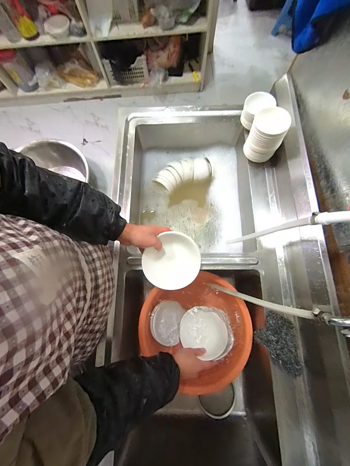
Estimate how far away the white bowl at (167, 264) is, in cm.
51.5
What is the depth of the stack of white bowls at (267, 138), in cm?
58.6
